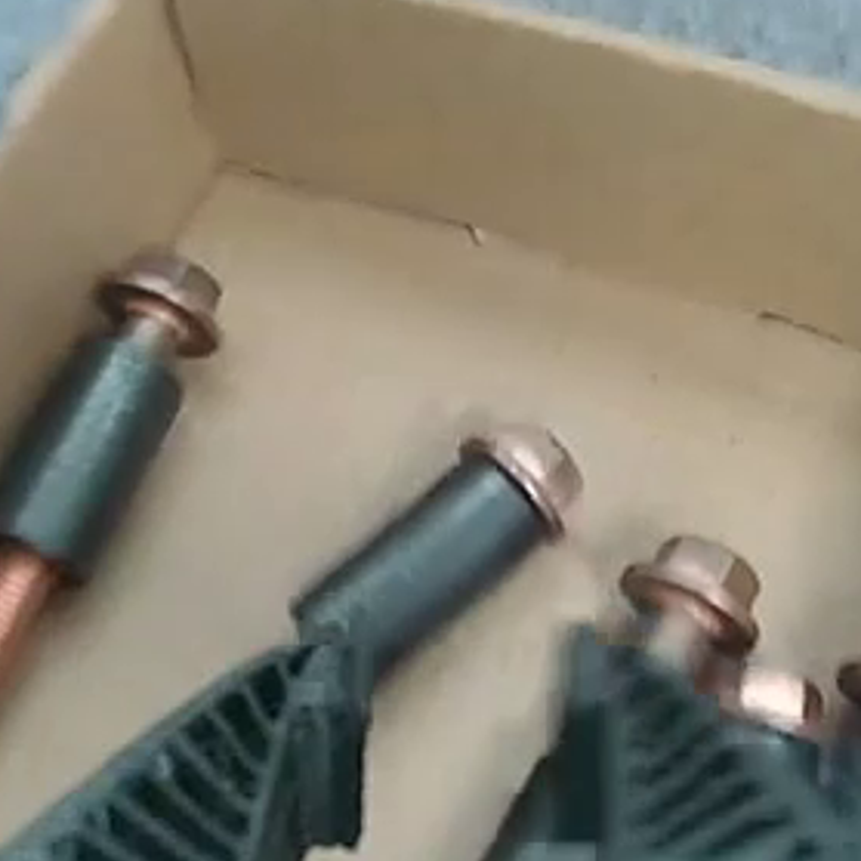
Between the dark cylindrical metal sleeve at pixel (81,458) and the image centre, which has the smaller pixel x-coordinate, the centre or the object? the object
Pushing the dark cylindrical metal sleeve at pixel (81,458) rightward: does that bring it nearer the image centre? yes
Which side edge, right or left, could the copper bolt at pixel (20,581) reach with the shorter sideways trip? left
